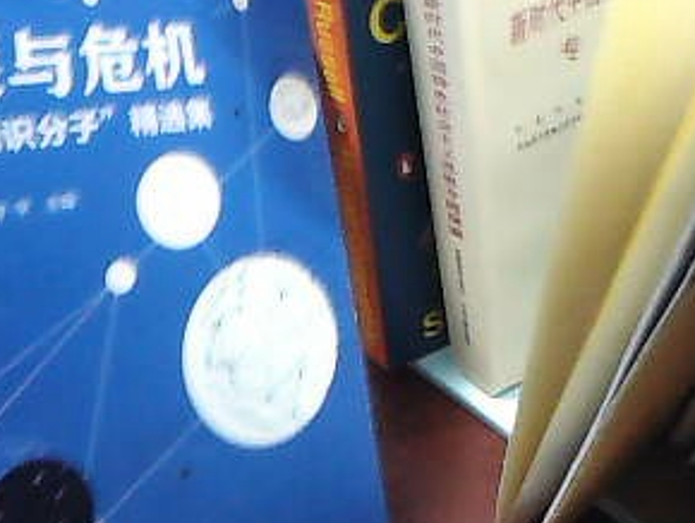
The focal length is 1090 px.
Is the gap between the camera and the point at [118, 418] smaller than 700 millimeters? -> Yes.
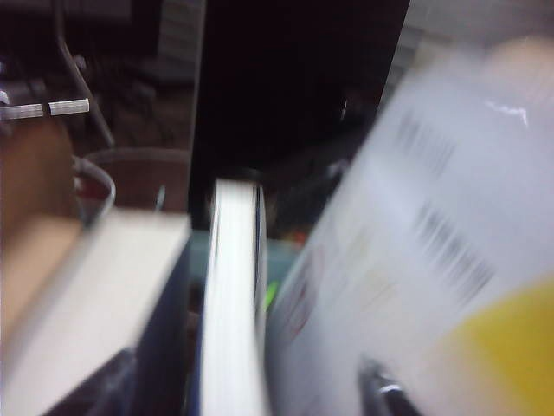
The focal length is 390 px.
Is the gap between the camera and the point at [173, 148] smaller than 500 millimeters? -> No.
